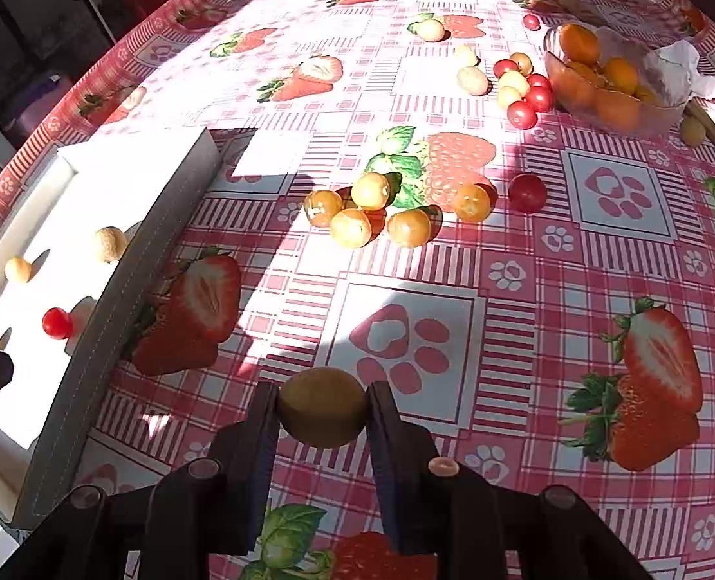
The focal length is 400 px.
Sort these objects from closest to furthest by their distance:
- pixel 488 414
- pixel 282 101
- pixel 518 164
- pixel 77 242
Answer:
pixel 488 414 < pixel 518 164 < pixel 77 242 < pixel 282 101

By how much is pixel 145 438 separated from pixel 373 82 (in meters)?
0.310

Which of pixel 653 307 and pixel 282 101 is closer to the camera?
pixel 653 307

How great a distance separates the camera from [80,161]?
307 mm

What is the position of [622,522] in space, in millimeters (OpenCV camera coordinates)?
(118, 99, 121)

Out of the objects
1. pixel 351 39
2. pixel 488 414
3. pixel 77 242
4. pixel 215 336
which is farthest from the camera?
pixel 351 39

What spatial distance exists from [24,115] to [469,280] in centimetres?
152.2

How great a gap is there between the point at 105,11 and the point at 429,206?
223.9 centimetres

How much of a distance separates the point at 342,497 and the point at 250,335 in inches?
3.69

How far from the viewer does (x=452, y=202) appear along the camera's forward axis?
222mm

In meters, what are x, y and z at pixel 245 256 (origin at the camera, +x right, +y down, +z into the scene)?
(-0.065, -0.020, 0.225)

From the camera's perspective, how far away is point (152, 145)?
0.883 ft

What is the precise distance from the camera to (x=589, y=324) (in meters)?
0.171

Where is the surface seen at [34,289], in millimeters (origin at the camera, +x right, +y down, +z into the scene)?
(-261, -1, 244)

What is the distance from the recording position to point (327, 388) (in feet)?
0.362

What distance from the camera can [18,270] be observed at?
0.238 m

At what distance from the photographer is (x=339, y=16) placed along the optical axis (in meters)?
0.396

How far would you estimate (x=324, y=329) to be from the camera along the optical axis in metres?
0.193

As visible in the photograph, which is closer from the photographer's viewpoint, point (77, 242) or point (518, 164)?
point (518, 164)

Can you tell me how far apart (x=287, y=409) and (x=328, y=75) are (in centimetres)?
31.1

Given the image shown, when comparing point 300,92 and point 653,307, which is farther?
point 300,92

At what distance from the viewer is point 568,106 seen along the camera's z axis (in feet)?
0.773

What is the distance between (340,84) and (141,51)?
13.33 inches
